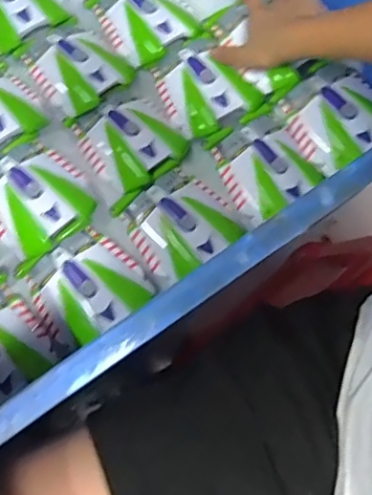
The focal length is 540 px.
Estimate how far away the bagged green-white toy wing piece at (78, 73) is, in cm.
59.9
